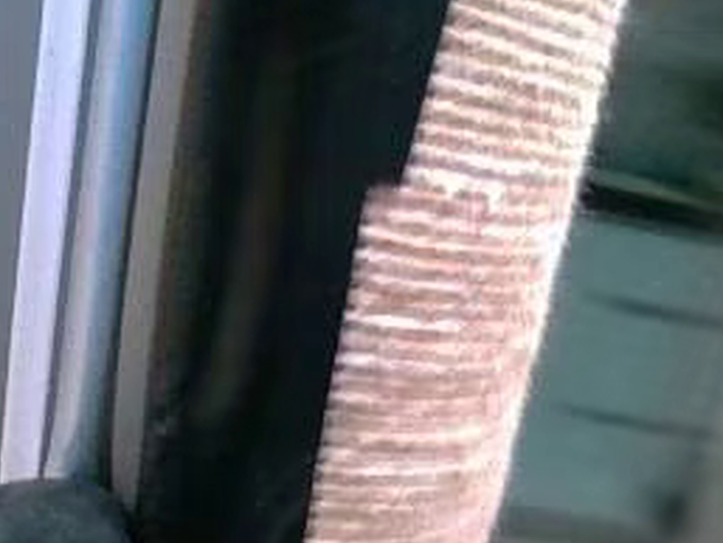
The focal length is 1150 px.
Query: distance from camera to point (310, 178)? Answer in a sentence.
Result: The depth of point (310, 178) is 7.9 cm.
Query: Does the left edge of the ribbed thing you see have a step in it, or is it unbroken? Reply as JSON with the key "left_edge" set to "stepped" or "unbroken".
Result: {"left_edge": "stepped"}
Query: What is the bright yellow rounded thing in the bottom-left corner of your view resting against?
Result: It isn't yellow; it's dark, nearly black.
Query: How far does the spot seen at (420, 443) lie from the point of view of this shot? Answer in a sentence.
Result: The spot seen at (420, 443) lies at roughly 8.7 cm from the camera.
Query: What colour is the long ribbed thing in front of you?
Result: Pinkish brown with whitish ridges
